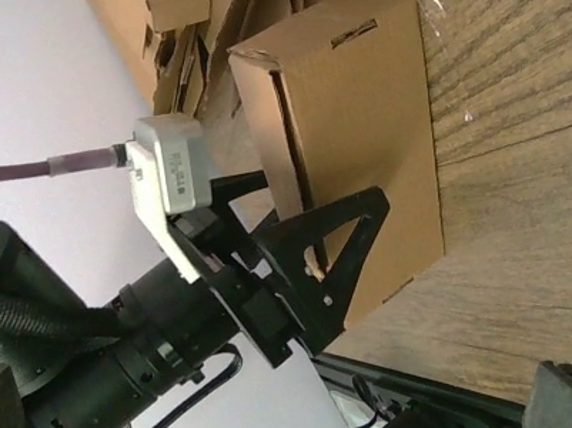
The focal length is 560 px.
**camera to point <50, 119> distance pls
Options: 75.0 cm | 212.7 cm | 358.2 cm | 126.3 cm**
75.0 cm

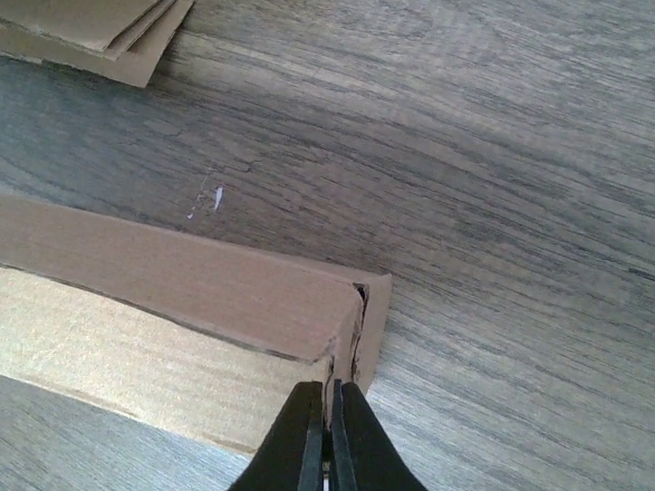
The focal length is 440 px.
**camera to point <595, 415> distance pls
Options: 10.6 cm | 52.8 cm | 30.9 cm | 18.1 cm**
18.1 cm

